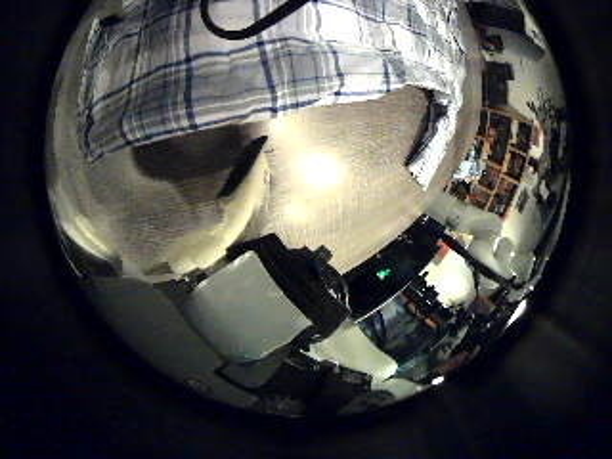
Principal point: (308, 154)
How far from point (377,142) is point (389,113)? Answer in centimetres. Leave out the unit.
2.5
Camera-to-point (389,113) range? Answer in centimetres. Leave out the unit.
10.4
Check: point (354,31) nearer than 3 cm to camera?
No.
What's the distance from my viewpoint to point (333,241)? Answer in centimetres. Leave out the unit.
12.7
Next: point (427,194) or point (377,142), which is closer to the camera?
point (377,142)
In this image, is point (322,35) over 4 cm away from the camera?
Yes.
Between point (322,35) and point (194,201), how far is it? Answer in centimetres. Leave out the unit.
11.7
